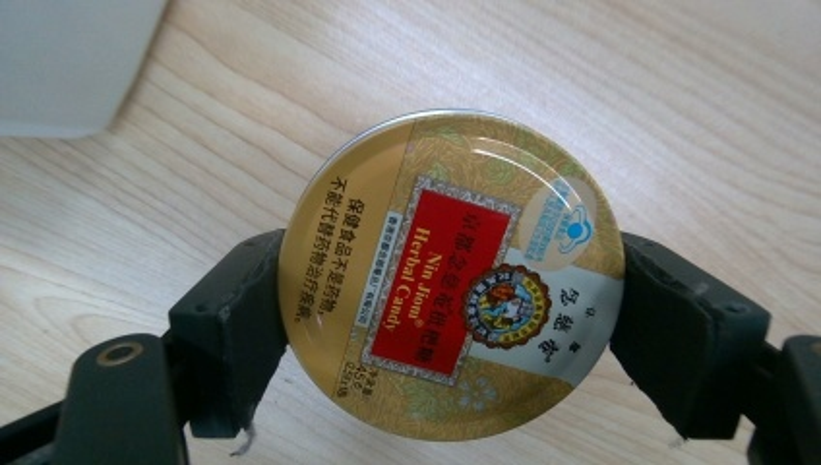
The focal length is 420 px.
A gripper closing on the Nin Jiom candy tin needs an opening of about 7 cm.
